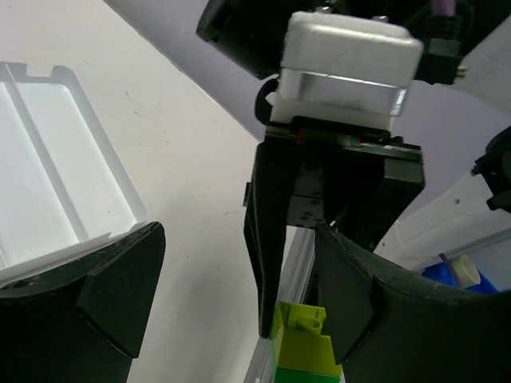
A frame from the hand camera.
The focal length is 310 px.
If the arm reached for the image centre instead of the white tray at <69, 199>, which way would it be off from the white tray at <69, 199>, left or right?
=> right
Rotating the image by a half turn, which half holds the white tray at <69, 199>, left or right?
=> right
